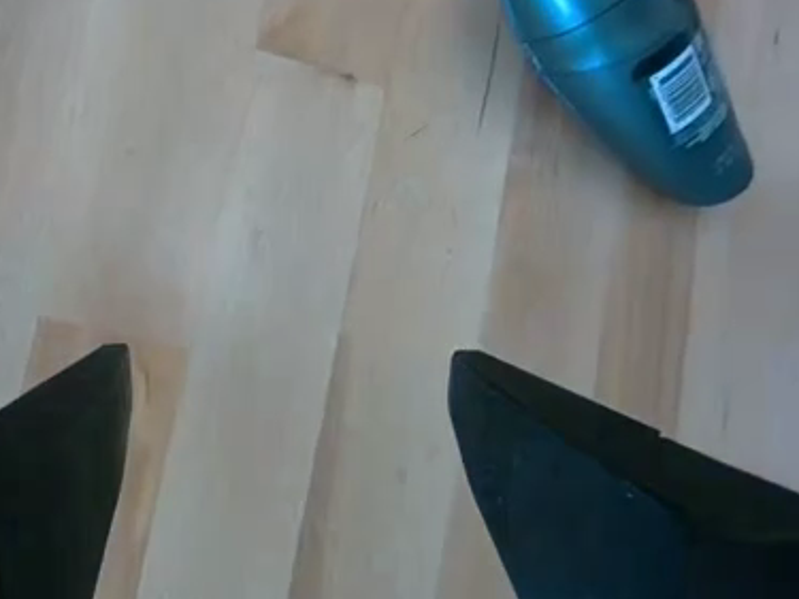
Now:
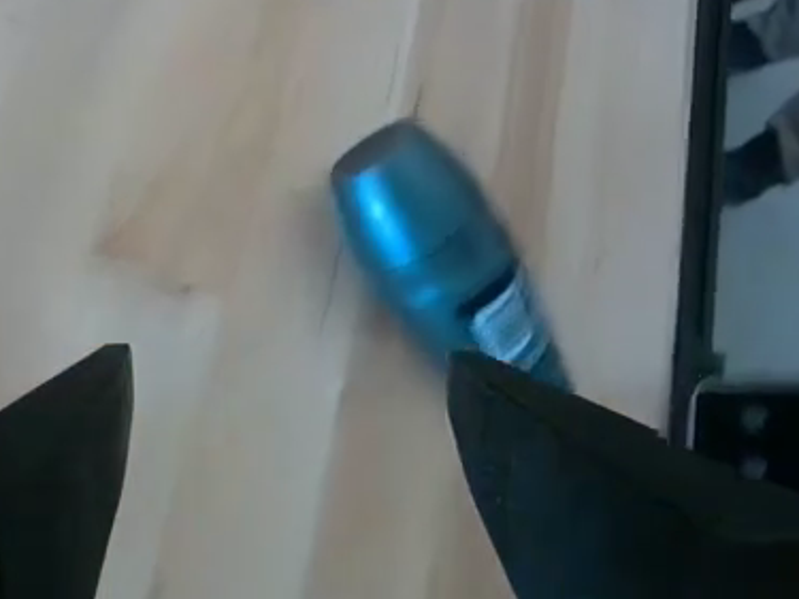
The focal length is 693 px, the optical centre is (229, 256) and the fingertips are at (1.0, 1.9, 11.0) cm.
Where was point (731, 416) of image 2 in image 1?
out of view
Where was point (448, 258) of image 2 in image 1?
[621, 17]
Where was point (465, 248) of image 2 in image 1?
[640, 5]
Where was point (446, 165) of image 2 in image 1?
out of view
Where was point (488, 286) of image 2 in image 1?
[666, 45]
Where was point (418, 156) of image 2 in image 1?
out of view
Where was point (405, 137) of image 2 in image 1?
out of view
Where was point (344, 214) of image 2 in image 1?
out of view
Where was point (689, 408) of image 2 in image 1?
out of view
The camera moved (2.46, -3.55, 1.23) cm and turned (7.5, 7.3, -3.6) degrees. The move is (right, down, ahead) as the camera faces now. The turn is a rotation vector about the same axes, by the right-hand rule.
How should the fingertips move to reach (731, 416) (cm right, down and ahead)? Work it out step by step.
Same point in image 1: out of view, so can't triangulate
Depth by eye: about 24.2 cm
Right of the camera: about 17.8 cm
Down from the camera: about 5.7 cm
Offset = (right, down, depth) - fingertips = (17.8, 5.7, 24.2) - (1.0, 1.9, 11.0) = (16.8, 3.8, 13.2) cm
Between the fingers? no
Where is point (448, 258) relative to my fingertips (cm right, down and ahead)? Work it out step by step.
Same point in image 1: (621, 17)
Lens distortion: small
With the camera's turn undone = (621, 17) rotated by (-7.5, -7.3, 3.6) degrees = (511, 146)
Parallax in y = 146 - 258 = -112 px
Pixels from centre = 146 - 256 = -110 px
Depth = (focal length * move down - pixels from centre * move ahead) / parallax = (693 * (-3.55) - (-110) * 1.23) / (-112) = (-2460.15 - (-135.3)) / (-112) = -2324.85 / (-112) = 20.8 cm
Right of the camera = (x - centre x) * depth / focal length = (448 - 229) * 20.8 / 693 = 6.6 cm
Down from the camera = (y - centre y) * depth / focal length = (258 - 256) * 20.8 / 693 = 0.1 cm
Offset = (right, down, depth) - fingertips = (6.6, 0.1, 20.8) - (1.0, 1.9, 11.0) = (5.6, -1.8, 9.8) cm
Between the fingers? no
